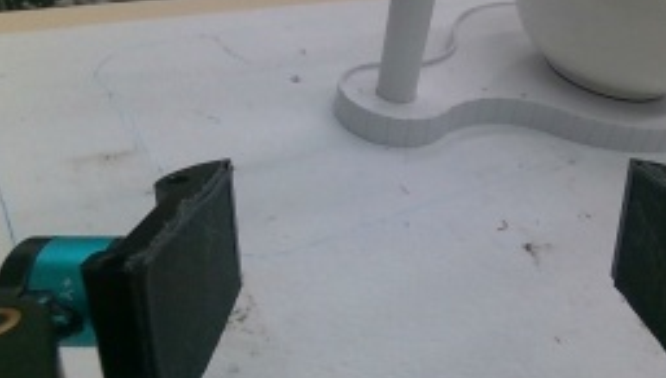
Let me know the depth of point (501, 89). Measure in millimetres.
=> 299 millimetres.
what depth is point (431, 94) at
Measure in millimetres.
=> 287 millimetres.
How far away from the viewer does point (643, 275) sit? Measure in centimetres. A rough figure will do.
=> 9 centimetres.
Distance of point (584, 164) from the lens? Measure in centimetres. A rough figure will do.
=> 28 centimetres.
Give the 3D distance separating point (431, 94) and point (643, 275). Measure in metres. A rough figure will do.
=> 0.20 metres.
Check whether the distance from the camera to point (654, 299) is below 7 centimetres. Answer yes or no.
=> No.
